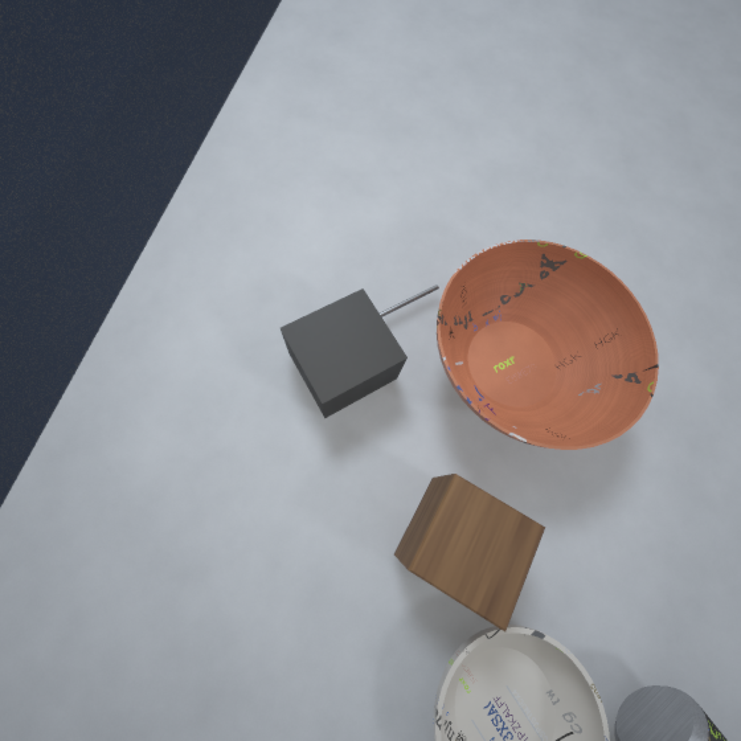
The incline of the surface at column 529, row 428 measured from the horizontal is 51 deg.
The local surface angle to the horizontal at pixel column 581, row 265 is 75 deg.
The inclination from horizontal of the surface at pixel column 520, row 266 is 60 deg.
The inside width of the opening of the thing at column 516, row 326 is 14.8 centimetres.
